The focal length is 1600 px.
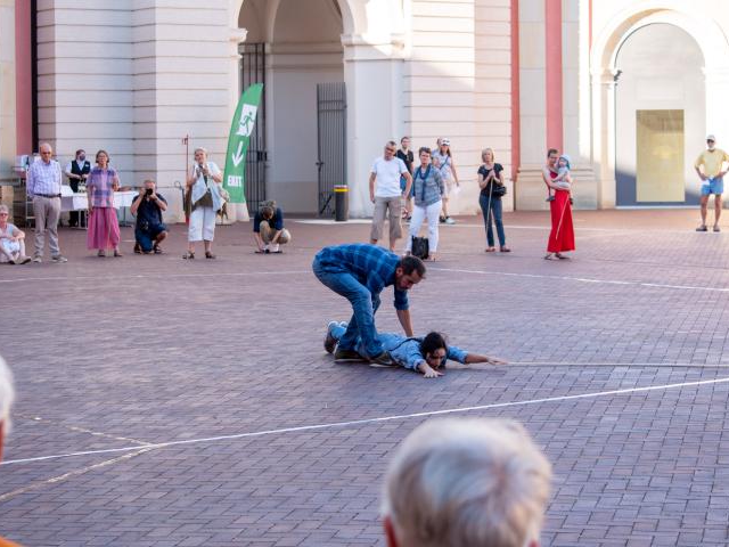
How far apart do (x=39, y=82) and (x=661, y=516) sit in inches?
958

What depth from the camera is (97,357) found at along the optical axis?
11646 millimetres

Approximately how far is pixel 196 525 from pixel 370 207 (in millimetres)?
24611

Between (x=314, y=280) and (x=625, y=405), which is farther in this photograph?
(x=314, y=280)

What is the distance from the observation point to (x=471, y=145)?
1266 inches

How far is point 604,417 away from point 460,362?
80.1 inches

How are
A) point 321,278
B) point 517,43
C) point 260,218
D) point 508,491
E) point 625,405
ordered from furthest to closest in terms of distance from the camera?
1. point 517,43
2. point 260,218
3. point 321,278
4. point 625,405
5. point 508,491

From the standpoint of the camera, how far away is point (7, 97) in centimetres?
2911

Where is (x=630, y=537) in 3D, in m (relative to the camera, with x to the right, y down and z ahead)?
(1.03, 1.02, 6.17)

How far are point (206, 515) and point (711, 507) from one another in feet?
6.92

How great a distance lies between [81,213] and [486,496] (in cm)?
2747

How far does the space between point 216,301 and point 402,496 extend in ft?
44.2

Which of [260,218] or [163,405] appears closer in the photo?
[163,405]

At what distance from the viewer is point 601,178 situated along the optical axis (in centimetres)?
3555

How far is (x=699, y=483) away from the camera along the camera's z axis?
7127 mm

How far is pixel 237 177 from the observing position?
28.3m

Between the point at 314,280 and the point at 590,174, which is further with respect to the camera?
the point at 590,174

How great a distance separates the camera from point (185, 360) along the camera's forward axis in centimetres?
1143

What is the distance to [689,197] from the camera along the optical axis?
37.4 metres

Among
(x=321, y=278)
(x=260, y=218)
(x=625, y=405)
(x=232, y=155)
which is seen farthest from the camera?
(x=232, y=155)

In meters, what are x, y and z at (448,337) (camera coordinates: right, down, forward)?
(0.59, 0.45, 11.21)

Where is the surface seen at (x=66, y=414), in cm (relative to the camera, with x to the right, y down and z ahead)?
(-173, 82, 926)

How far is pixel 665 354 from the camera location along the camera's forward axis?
11333 mm
